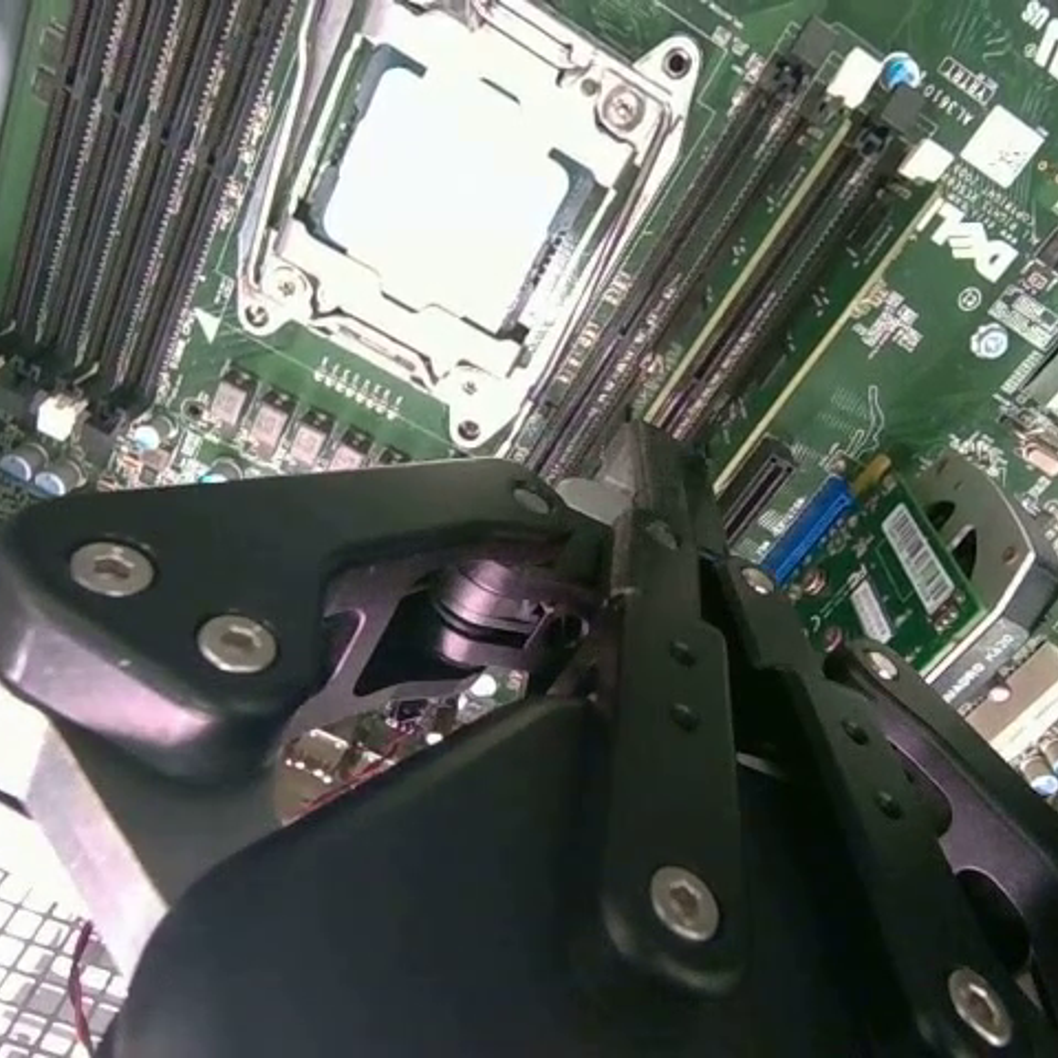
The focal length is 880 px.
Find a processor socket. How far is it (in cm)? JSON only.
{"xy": [490, 155], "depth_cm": 17.9}
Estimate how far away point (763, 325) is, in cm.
19.8
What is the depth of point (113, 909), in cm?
6.5
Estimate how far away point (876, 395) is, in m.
0.208
